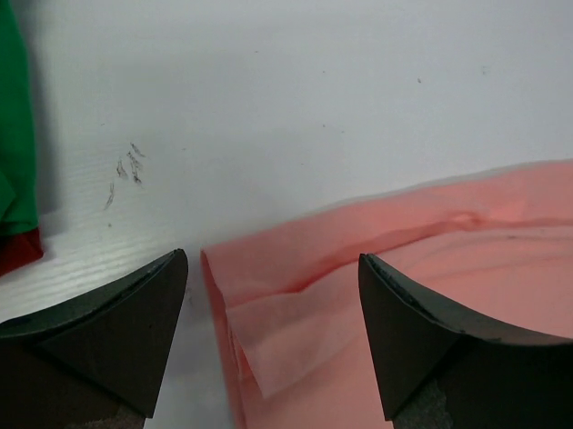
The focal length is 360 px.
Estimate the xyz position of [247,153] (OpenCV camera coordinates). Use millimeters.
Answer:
(-26, -42, 244)

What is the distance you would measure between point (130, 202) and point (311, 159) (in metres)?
0.125

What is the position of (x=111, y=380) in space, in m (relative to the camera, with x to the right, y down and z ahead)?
(-0.043, 0.040, 0.086)

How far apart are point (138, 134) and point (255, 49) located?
0.106m

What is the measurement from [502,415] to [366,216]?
21.1 centimetres

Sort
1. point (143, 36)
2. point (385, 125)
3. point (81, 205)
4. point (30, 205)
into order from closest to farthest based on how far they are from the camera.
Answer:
point (30, 205) → point (81, 205) → point (143, 36) → point (385, 125)

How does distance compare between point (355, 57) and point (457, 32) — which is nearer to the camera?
point (355, 57)

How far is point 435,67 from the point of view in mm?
316

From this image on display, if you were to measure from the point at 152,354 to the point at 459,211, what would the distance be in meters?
0.264

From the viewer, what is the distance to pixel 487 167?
317mm

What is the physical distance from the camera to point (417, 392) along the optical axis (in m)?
0.083

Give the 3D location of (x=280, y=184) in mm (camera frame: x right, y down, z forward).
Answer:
(-4, -21, 248)

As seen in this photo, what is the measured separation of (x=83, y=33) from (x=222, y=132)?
10.4cm

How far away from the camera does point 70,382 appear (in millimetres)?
70

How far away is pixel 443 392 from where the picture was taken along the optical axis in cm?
7.0

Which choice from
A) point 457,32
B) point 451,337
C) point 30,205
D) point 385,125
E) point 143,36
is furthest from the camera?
point 457,32

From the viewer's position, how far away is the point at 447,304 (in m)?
0.090

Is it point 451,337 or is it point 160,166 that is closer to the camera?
point 451,337

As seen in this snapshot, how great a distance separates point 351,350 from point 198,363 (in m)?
0.103

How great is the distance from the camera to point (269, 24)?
266 mm

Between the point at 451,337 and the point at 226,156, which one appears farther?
the point at 226,156

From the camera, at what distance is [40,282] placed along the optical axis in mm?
192

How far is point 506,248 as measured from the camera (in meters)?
0.305
